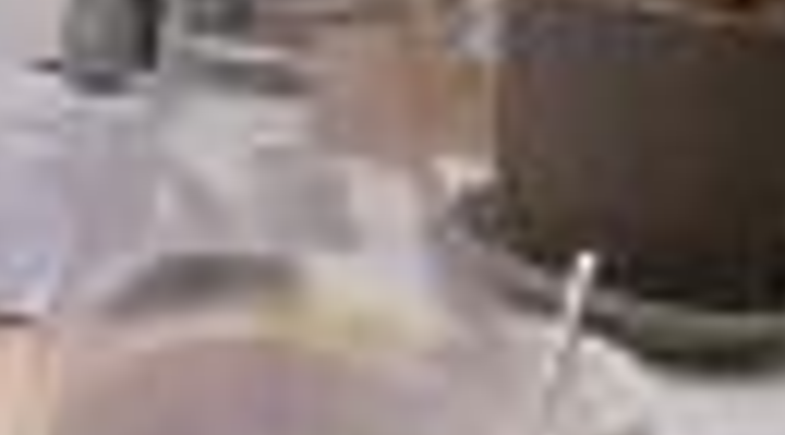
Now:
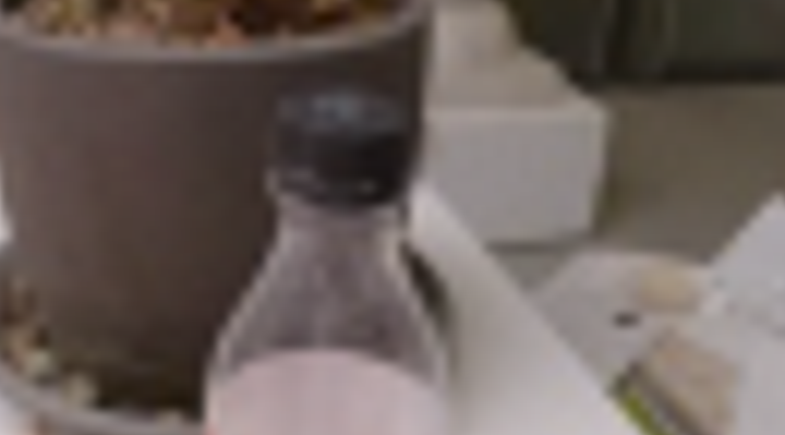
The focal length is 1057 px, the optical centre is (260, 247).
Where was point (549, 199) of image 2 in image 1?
hidden
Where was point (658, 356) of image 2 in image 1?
out of view
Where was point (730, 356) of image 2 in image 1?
out of view
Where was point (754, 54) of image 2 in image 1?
out of view
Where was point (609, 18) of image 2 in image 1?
hidden
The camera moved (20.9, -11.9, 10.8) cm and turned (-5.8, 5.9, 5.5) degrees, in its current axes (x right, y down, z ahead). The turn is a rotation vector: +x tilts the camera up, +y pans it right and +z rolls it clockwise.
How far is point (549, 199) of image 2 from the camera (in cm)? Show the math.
Same point in image 1: hidden, so can't triangulate
Depth ~ 226.0 cm
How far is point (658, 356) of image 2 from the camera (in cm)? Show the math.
Same point in image 1: out of view, so can't triangulate
Depth ~ 106.0 cm
